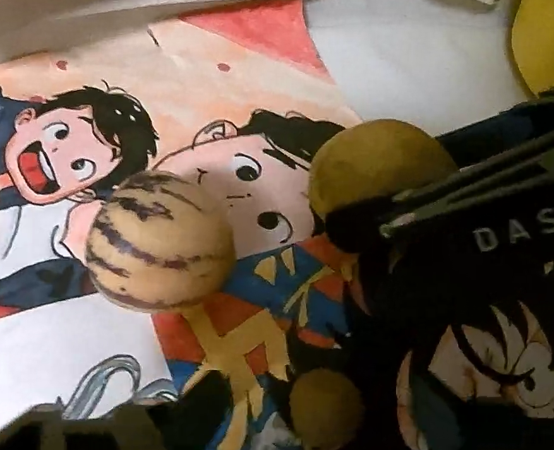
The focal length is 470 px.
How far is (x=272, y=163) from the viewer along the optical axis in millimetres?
229

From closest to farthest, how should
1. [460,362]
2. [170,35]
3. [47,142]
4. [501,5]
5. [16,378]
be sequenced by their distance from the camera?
1. [16,378]
2. [460,362]
3. [47,142]
4. [170,35]
5. [501,5]

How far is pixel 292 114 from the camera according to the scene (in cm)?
24.9

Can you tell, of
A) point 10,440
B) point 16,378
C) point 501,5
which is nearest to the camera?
point 10,440

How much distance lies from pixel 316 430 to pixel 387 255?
3.43 inches

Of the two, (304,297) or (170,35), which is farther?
(170,35)

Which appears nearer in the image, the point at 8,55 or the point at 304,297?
the point at 304,297

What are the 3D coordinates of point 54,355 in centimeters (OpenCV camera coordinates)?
(-8.6, 4.8, 16.0)

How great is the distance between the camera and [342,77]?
10.74 inches

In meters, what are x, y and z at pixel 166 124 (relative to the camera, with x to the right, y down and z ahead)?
(-0.057, -0.052, 0.233)

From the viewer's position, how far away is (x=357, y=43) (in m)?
0.293

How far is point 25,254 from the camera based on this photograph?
18.2 cm

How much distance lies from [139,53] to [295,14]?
10.0 cm

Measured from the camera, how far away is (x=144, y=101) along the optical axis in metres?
0.237

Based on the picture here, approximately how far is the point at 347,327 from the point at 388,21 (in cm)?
23.1

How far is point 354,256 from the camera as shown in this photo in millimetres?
206

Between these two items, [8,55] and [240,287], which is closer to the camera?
[240,287]

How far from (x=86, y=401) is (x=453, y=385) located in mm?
148

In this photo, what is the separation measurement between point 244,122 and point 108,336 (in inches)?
5.06

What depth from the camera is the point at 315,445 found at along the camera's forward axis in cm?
15.8

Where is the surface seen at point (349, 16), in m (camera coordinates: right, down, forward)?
(0.047, -0.145, 0.299)

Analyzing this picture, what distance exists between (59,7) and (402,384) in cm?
23.5

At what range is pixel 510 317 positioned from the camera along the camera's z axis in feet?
0.660
